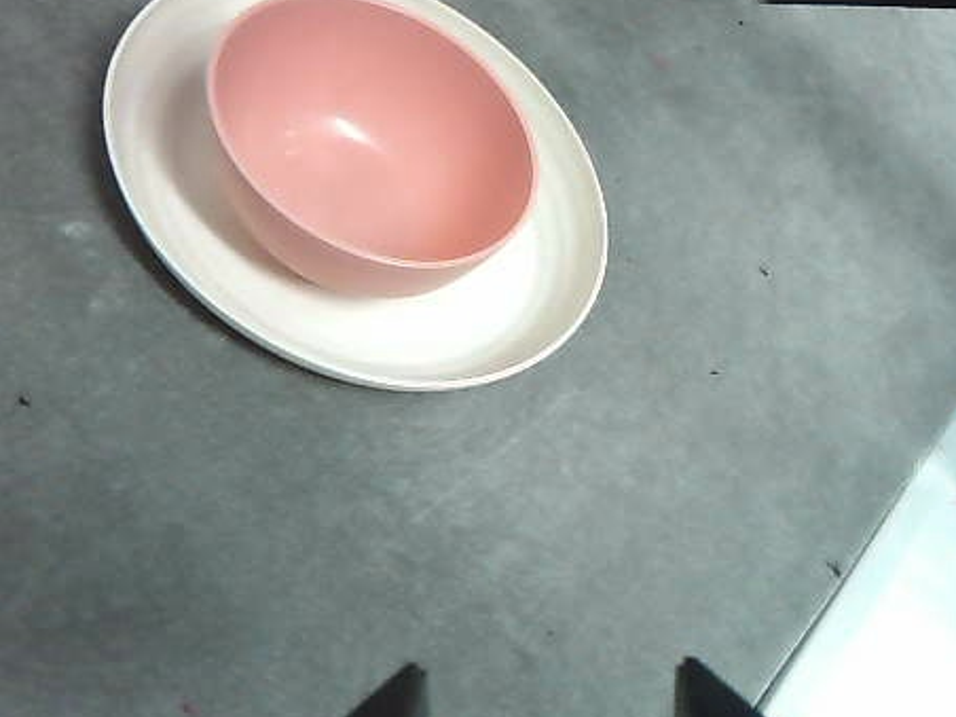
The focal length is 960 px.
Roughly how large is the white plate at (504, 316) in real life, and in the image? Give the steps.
True size ≈ 20.2 cm
Edge pixels: (129, 25), (578, 325)
Size in pixels = √((578 - 129)² + (325 - 25)²) = 540 px
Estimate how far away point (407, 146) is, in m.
0.41
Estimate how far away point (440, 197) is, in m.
0.41
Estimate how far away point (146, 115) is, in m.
0.35
